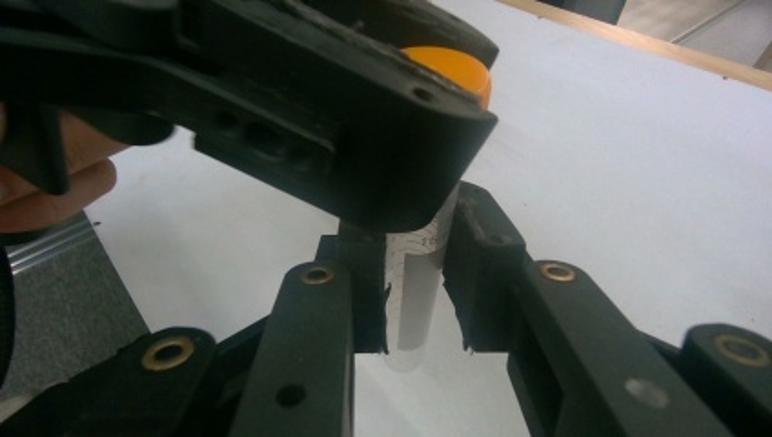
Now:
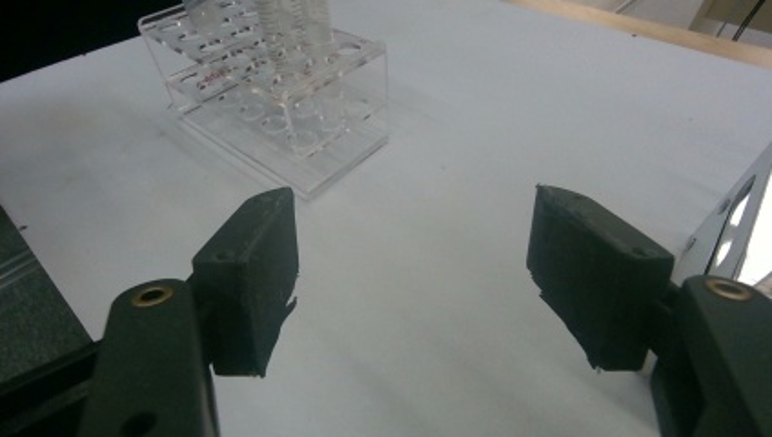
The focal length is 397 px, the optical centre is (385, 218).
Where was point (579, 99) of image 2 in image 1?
[668, 143]
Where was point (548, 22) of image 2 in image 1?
[629, 57]
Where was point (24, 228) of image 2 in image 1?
[98, 224]
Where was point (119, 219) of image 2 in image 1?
[190, 225]
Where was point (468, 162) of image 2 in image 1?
[551, 202]
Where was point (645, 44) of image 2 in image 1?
[738, 89]
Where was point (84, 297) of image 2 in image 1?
[155, 305]
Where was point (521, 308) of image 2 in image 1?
hidden
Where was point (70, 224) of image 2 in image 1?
[142, 225]
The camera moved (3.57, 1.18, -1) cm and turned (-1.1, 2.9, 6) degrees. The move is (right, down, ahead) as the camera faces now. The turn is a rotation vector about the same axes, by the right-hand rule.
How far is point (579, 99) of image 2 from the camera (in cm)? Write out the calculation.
In image 1: (668, 143)
Lens distortion: small
Corrected for the turn = (668, 143) rotated by (1.1, -2.9, -6) degrees = (631, 110)
Disparity in x = 631 - 579 = 52 px
Pixels from centre = 631 - 385 = 246 px
Depth = (focal length * move right - pixels from centre * move ahead) / disparity = (397 * 3.57 - 246 * (-1)) / 52 = (1417.29 - (-246)) / 52 = 1663.29 / 52 = 32.0 cm
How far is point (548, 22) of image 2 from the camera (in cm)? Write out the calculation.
In image 1: (629, 57)
Lens distortion: small
Corrected for the turn = (629, 57) rotated by (1.1, -2.9, -6) degrees = (586, 30)
Disparity in x = 586 - 548 = 38 px
Pixels from centre = 586 - 385 = 201 px
Depth = (focal length * move right - pixels from centre * move ahead) / disparity = (397 * 3.57 - 201 * (-1)) / 38 = (1417.29 - (-201)) / 38 = 1618.29 / 38 = 42.6 cm
